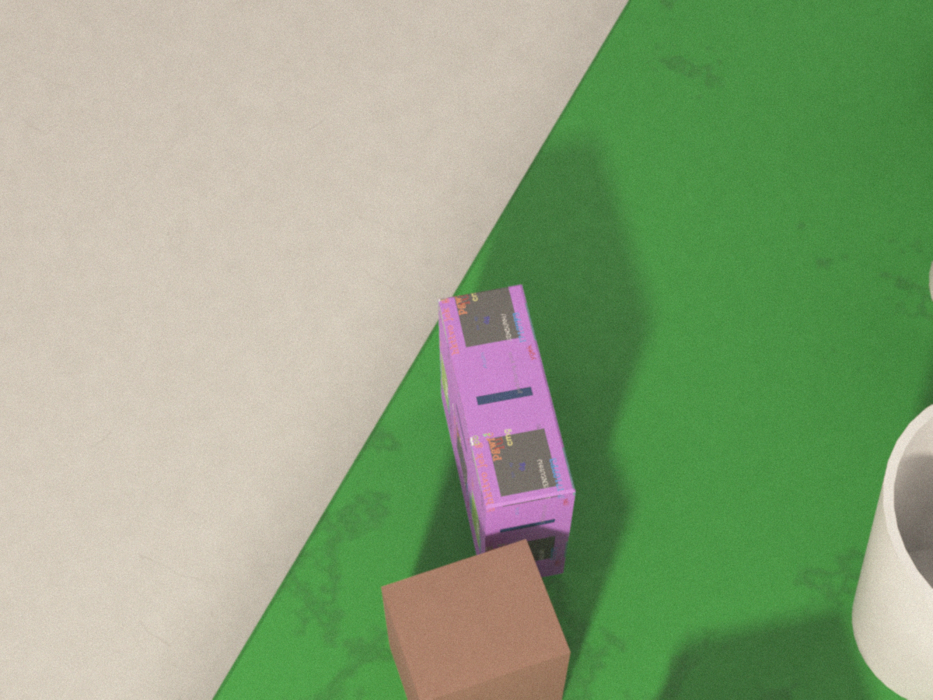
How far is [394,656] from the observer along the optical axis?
0.538 m

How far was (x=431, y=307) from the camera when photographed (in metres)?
1.451

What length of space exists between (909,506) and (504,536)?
0.135 metres

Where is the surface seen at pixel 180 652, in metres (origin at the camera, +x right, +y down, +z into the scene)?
(-0.234, 0.247, 1.297)

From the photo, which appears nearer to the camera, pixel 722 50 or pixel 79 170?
pixel 722 50

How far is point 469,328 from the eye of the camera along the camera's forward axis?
0.523 meters

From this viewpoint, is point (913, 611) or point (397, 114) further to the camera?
point (397, 114)

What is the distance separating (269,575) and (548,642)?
0.867m

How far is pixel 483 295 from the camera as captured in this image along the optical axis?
1.737 ft

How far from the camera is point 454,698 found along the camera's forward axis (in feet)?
1.596

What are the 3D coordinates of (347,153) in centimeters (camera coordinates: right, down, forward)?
(-11.5, -19.0, 153.2)

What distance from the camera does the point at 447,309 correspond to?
527mm

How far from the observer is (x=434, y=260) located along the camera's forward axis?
1.475 metres

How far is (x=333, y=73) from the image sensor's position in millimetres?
1578

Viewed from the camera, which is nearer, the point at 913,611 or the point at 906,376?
the point at 913,611

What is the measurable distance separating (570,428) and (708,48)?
0.190m

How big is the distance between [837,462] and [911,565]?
0.425 feet

